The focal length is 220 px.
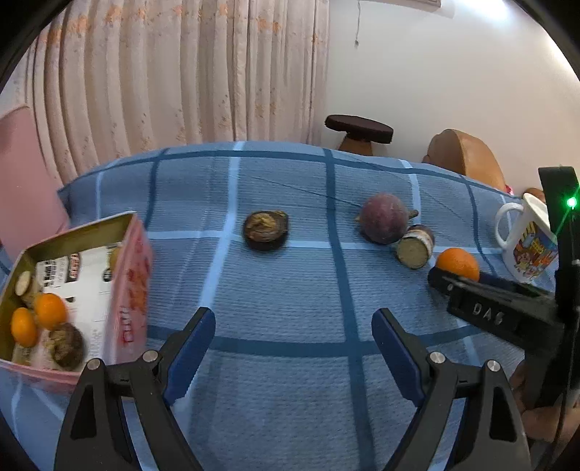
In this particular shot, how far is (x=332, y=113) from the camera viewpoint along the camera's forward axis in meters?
2.08

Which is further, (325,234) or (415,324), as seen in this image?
(325,234)

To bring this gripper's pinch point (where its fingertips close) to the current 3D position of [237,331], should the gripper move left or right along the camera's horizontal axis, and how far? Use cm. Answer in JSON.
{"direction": "left", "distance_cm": 3.6}

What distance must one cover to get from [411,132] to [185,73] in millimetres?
2085

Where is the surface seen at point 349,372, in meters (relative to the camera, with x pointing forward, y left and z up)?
(0.124, -0.037, -0.078)

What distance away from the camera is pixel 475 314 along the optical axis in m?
0.10

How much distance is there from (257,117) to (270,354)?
1.56 meters

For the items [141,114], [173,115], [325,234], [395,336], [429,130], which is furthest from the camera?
[429,130]

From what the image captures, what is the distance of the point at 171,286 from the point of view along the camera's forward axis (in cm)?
16.3

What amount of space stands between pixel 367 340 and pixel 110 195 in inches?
13.13

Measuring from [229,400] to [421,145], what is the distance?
2.52 metres

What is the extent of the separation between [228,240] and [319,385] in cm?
14.5

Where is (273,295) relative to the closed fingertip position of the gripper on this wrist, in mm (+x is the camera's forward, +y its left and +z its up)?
(35, 13, 1)

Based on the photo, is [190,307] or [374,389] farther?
[190,307]

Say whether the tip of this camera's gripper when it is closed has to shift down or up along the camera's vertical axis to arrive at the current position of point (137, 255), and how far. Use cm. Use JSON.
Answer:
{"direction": "up", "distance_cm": 3.0}

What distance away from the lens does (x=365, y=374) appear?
0.401 ft

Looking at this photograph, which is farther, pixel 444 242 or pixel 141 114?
pixel 141 114

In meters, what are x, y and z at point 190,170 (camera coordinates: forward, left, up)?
(0.223, 0.116, 0.090)

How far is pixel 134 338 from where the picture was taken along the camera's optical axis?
111 millimetres

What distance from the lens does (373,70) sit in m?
1.57

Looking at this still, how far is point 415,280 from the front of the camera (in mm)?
182

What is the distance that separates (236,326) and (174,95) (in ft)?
3.72

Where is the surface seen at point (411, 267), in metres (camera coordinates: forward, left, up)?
(0.191, -0.114, -0.017)

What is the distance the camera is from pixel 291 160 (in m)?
0.23

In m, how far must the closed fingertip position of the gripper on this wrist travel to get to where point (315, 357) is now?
0.04

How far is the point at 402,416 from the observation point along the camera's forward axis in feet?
0.32

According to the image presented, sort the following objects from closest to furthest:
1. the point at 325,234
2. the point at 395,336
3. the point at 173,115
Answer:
the point at 395,336
the point at 325,234
the point at 173,115
